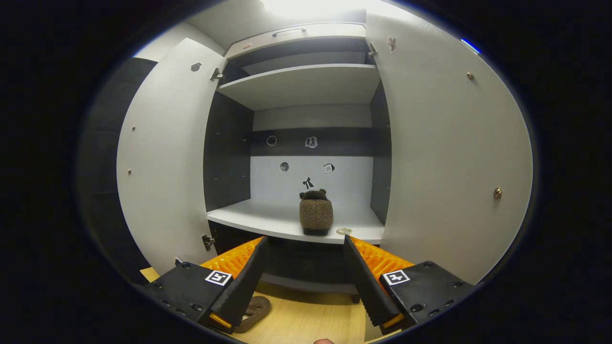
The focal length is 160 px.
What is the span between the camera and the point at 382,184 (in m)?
0.400

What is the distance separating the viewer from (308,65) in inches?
12.08

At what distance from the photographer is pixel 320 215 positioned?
0.306 metres

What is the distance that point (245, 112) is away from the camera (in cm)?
57.5

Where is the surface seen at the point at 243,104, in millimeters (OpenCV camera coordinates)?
(-260, -332, 525)

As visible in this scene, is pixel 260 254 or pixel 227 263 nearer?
pixel 227 263

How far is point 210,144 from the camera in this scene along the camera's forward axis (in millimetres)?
396

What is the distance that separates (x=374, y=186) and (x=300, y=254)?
14.89 inches

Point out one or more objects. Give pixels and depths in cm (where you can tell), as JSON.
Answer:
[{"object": "floor slipper", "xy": [256, 310]}, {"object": "cabinet", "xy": [224, 158], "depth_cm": 47.9}, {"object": "small round disc", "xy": [344, 231], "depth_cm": 32.1}, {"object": "back panel", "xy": [344, 177], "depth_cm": 57.7}]

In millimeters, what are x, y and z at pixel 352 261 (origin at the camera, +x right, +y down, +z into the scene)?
(38, 81, 104)

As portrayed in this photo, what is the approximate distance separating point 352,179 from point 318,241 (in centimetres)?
34.7

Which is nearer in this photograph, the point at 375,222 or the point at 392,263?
the point at 392,263

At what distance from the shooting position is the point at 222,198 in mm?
468

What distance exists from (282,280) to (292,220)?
210 millimetres

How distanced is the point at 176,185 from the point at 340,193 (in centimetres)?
54.9

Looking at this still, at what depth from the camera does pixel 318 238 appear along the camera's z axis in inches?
11.57

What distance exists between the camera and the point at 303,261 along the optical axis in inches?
16.69

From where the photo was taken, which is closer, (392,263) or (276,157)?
(392,263)
